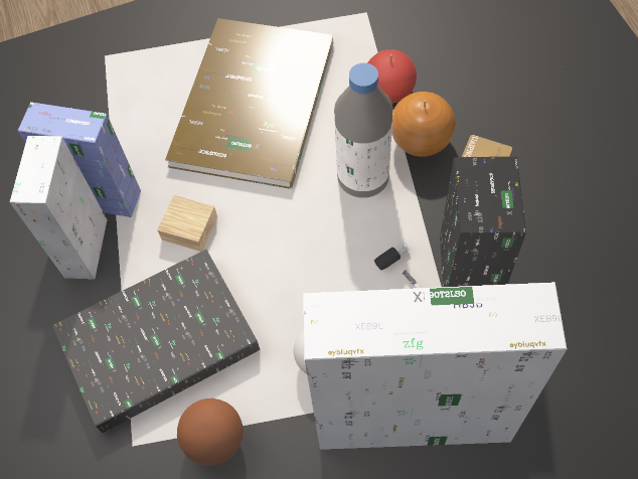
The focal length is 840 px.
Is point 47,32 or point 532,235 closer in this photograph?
point 532,235

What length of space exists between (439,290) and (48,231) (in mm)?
439

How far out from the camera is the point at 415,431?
2.686ft

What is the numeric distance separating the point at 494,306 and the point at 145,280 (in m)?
0.44

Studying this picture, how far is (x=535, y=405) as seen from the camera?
88.4 cm

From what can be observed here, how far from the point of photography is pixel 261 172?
3.333 ft

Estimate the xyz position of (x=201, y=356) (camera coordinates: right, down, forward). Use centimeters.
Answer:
(-12.5, 12.5, 89.7)

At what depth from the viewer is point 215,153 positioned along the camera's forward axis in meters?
1.03

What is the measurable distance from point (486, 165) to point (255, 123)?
33.9 cm

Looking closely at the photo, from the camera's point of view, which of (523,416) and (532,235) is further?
(532,235)

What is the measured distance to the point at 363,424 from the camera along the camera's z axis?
79.2 cm

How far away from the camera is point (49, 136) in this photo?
0.86 metres

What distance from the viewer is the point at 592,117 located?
1.05 meters

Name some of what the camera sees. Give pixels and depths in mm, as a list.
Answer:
- plug [391,256]: 960 mm
- bottle [363,134]: 897 mm
- box [59,206]: 862 mm

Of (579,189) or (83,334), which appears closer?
(83,334)

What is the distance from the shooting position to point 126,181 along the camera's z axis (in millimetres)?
978

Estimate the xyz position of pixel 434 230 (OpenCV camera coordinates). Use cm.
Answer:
(13.5, -1.0, 98.7)

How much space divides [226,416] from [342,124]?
32.7 cm
